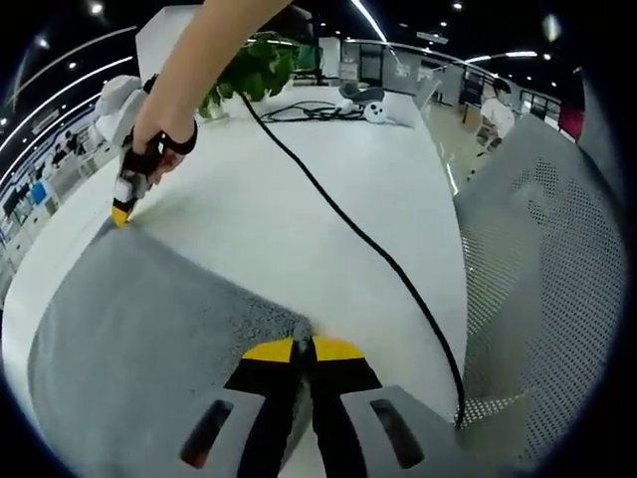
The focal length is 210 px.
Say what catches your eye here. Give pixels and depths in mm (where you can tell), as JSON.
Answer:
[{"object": "leafy plant", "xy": [254, 65], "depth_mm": 420}, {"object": "black cable", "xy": [369, 242]}]

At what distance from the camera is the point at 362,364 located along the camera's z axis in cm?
7.7

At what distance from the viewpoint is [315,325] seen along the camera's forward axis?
13.2cm

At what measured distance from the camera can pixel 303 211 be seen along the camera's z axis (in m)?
0.213

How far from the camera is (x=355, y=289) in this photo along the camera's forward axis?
150 millimetres

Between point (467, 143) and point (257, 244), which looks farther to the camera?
point (467, 143)

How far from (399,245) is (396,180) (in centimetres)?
12.1

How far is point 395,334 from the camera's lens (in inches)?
4.88

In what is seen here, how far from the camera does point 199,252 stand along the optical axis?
17.9 cm

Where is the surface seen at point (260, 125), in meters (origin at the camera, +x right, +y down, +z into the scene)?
(-0.128, -0.295, 0.466)

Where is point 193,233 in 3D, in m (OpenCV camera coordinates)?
(-0.123, -0.010, 0.198)

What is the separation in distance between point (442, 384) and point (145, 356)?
20.4 cm

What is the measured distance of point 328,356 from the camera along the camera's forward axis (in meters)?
0.085

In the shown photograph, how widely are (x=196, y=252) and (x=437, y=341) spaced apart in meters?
0.214

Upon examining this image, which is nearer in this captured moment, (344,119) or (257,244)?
(257,244)

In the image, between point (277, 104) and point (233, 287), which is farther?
point (277, 104)

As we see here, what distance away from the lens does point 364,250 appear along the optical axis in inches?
6.92

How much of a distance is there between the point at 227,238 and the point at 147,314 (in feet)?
0.339
